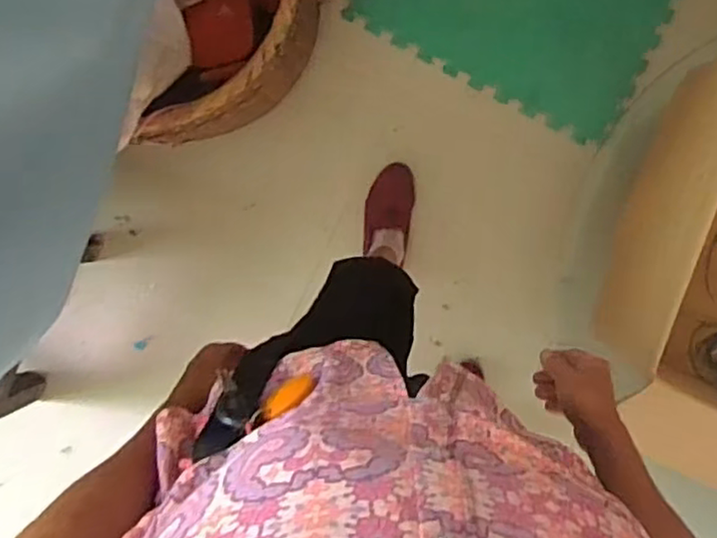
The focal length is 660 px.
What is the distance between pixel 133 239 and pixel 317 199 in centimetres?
34.0

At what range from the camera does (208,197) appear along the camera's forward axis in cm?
131.7

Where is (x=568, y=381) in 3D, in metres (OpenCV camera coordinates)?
(0.214, 0.114, 0.657)

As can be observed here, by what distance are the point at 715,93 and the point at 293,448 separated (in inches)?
26.49

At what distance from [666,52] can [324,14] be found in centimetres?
64.7

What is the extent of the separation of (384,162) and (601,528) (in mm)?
1012

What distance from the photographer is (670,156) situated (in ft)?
2.601

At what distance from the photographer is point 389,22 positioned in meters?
1.219

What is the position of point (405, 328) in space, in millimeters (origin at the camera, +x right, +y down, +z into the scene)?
(61, 70, 812)

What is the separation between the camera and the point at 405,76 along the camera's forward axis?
47.56 inches

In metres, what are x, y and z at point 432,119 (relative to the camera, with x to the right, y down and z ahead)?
(0.144, -0.290, 1.243)

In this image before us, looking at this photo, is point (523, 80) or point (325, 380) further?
point (523, 80)

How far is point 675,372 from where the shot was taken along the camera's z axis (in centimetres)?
92.1

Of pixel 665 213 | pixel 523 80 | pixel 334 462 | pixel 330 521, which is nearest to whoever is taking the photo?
pixel 330 521

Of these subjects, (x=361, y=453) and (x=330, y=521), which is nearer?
(x=330, y=521)

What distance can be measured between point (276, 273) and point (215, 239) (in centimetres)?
13.4

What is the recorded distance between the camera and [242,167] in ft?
4.300

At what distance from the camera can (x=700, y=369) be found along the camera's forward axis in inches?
36.28

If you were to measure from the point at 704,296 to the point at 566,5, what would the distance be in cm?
63.4

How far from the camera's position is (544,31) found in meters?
1.211

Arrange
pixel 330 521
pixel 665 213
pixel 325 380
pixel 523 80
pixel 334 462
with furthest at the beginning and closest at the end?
pixel 523 80 → pixel 665 213 → pixel 325 380 → pixel 334 462 → pixel 330 521

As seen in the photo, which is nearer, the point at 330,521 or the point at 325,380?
the point at 330,521

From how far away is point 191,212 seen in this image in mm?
1317
